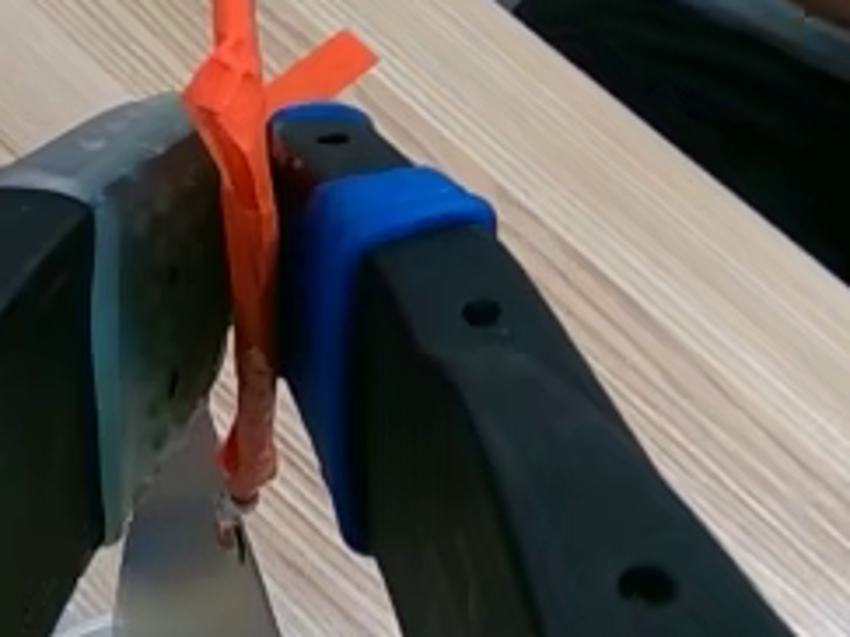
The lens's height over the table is 411 mm.
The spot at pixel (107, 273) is 320 mm above the table.
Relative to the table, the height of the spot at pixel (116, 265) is 320 mm.
